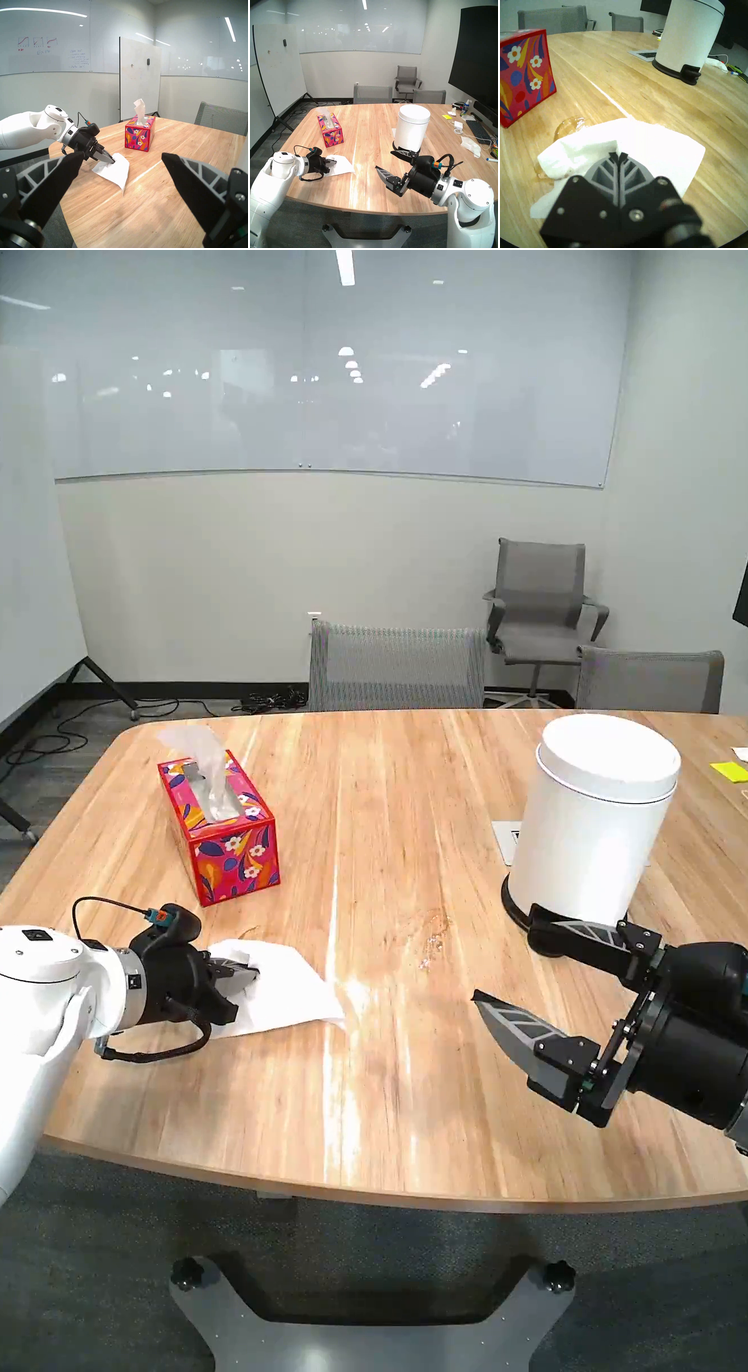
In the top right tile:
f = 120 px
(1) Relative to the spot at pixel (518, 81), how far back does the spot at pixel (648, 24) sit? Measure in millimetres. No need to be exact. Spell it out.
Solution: One thousand one hundred fifty millimetres
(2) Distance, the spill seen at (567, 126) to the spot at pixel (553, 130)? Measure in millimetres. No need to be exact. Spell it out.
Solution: Twenty-two millimetres
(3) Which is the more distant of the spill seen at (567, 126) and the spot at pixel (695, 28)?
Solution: The spot at pixel (695, 28)
